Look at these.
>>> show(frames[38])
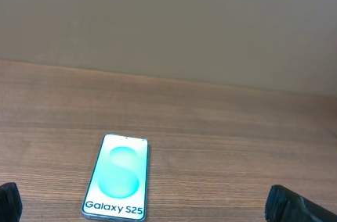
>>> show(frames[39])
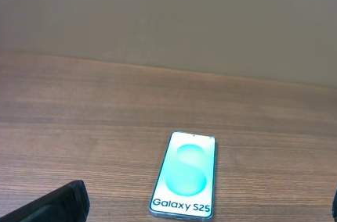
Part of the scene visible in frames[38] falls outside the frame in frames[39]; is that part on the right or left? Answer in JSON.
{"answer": "right"}
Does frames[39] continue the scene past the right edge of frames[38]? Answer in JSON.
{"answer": "no"}
